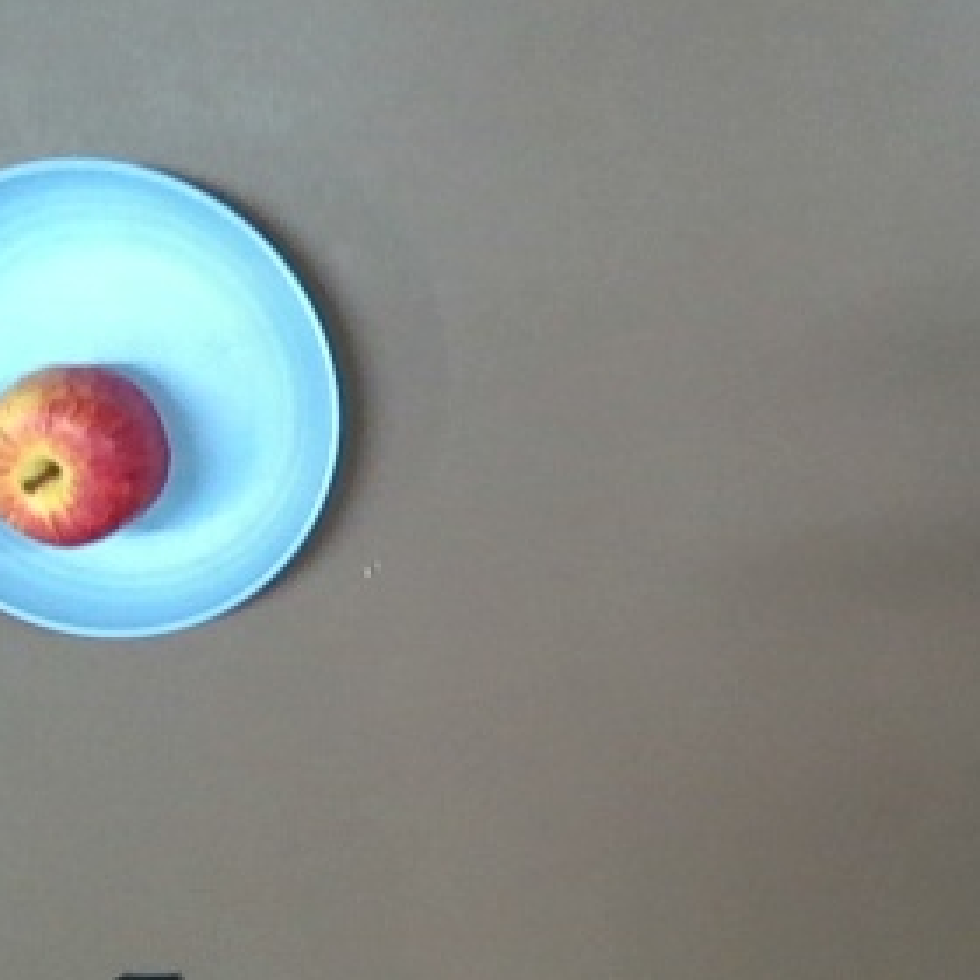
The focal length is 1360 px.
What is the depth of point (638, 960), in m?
0.669
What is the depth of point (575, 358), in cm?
59.6
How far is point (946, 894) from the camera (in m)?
0.670
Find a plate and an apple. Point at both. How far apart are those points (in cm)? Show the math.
Plate: pixel (211, 313), depth ≈ 57.6 cm
Apple: pixel (71, 453), depth ≈ 52.6 cm
Offset across the image ≈ 7.4 cm
Depth offset = 57.6 - 52.6 = 5.0 cm
Distance = sqrt(offset across the image^2 + depth offset^2) = sqrt(7.4^2 + 5.0^2) = 8.9 cm
